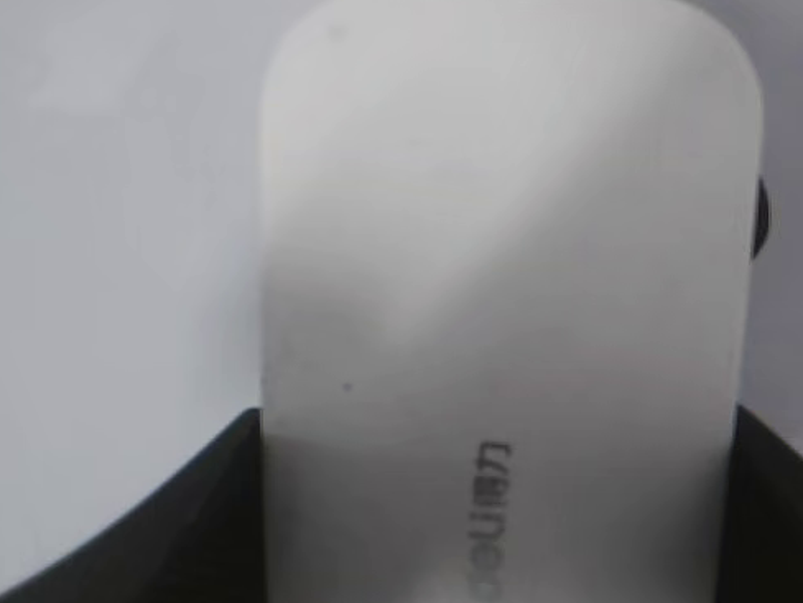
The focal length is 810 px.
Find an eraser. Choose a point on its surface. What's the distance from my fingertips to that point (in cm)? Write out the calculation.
Where the fingertips would meet: at (487, 457), depth: about 12.1 cm
Eraser: at (501, 302), depth: about 9.9 cm
Ahead = object depth - fingertip depth = 9.9 - 12.1 = -2.2 cm
Right of the fingertips: about 0.2 cm
Down from the fingertips: about -2.4 cm
Straight-line distance = sqrt(ahead^2 + right^2 + down^2) = sqrt((-2.2)^2 + 0.2^2 + (-2.4)^2) = 3.3 cm
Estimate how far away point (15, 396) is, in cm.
16.5
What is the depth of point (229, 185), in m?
0.151
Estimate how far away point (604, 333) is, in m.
0.100
